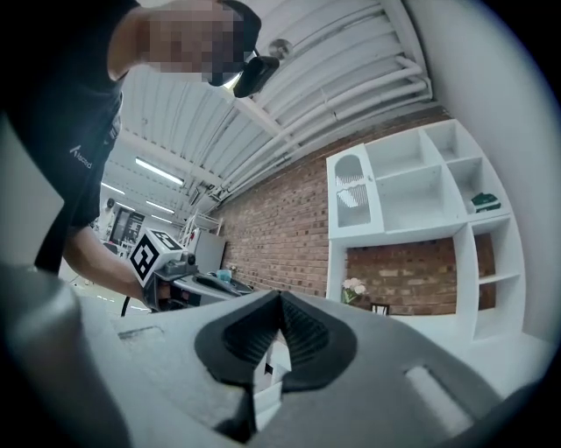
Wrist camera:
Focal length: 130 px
- What distance separates pixel <397, 191> from the camera?
- The distance between the lens and pixel <397, 191> is 27.5 inches.
- farther from camera: pixel <273, 266> or pixel <297, 290>?
- Of the pair pixel <273, 266> and pixel <297, 290>, the one farther out is pixel <273, 266>.
- Depth reading at pixel <338, 283>?
- Pixel <338, 283> is at a depth of 30.4 inches.
- If I'm looking through this camera, how far away is pixel <183, 288>?
- Pixel <183, 288> sits 5.8 inches from the camera.
- how far between pixel <218, 248> and pixel <183, 288>
- Pixel <218, 248> and pixel <183, 288> are 99.1 inches apart.
- Could you estimate how far pixel <218, 248> is from the camera?
- The camera sees pixel <218, 248> at a depth of 94.0 inches.
- depth of pixel <372, 163>
- The distance between the camera and pixel <372, 163> comes out to 35.4 inches.
- Quick check: how far is pixel <297, 290> from pixel <397, 191>?
- Pixel <297, 290> and pixel <397, 191> are 45.1 inches apart.
